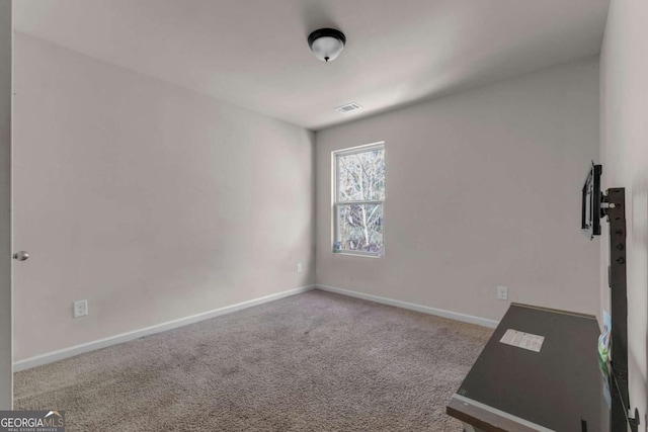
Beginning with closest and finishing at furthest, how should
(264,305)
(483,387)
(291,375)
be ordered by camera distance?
(483,387)
(291,375)
(264,305)

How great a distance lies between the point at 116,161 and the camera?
8.52 feet

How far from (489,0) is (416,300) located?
9.34 ft

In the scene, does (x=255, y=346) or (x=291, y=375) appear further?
(x=255, y=346)

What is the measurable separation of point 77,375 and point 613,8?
4190mm

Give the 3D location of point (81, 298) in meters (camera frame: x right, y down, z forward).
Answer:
(-2.00, 0.69, 2.41)

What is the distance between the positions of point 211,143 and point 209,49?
1.13 meters

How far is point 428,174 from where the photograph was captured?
3350mm

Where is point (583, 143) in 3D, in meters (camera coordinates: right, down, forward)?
(2.18, -0.61, 2.45)

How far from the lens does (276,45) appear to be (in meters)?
2.26

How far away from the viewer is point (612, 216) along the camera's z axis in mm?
748

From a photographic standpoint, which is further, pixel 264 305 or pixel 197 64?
pixel 264 305

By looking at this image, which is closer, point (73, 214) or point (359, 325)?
point (73, 214)

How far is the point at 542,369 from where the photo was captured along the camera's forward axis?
3.18ft

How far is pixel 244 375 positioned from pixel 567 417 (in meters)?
1.88

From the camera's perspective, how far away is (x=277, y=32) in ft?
6.93

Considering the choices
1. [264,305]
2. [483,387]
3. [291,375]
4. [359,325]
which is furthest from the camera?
[264,305]

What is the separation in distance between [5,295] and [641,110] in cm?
225

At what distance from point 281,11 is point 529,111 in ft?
7.68

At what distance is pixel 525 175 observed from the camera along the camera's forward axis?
8.91 feet

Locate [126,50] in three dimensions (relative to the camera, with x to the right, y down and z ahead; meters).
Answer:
(-1.60, -1.34, 2.35)

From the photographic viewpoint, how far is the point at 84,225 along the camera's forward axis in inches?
95.7

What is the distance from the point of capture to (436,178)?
10.8ft
